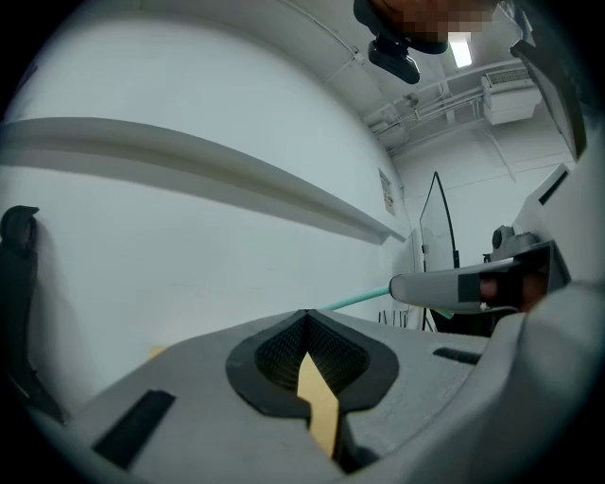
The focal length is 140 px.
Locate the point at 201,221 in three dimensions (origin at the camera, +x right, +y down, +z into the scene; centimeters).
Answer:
(-40.7, -8.0, 50.1)

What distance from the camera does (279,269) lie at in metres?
0.698

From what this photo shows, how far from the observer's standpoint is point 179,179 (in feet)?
1.470

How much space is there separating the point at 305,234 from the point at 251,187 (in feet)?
1.303

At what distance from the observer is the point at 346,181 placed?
3.016ft

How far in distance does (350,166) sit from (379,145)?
1585 millimetres

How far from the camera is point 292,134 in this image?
662 millimetres

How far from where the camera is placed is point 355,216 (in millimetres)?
1120

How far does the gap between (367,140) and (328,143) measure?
1.062 metres

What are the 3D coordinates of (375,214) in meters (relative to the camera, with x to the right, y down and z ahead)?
(0.636, -0.242, 1.165)

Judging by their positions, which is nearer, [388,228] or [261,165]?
[261,165]

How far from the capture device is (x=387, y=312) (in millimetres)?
1441

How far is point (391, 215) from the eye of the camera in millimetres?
1498

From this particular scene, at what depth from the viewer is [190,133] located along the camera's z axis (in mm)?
346

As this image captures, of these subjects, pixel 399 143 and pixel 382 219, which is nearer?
pixel 382 219

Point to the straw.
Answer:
(357,299)

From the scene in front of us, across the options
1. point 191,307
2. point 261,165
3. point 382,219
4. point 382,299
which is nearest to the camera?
point 191,307

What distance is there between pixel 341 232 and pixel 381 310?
1.057m
